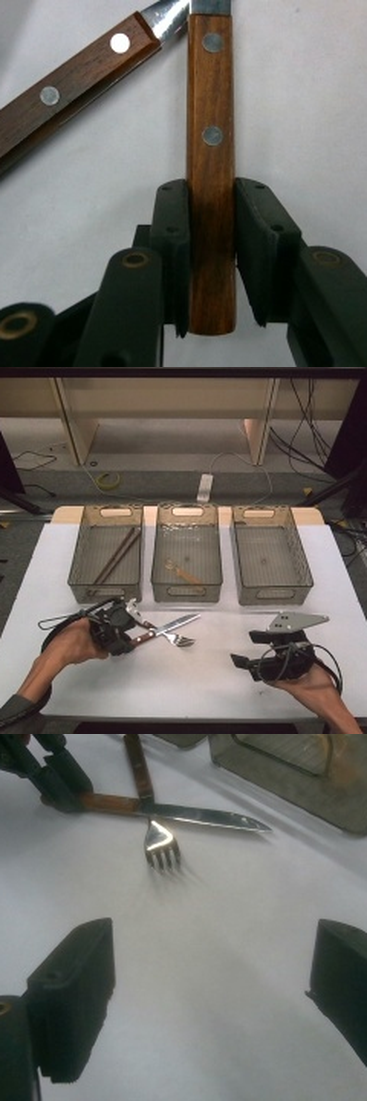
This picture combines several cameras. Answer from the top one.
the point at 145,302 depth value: 2.2 inches.
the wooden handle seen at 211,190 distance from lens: 3.5 inches.
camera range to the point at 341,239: 4.3 inches.
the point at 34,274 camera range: 4.3 inches.
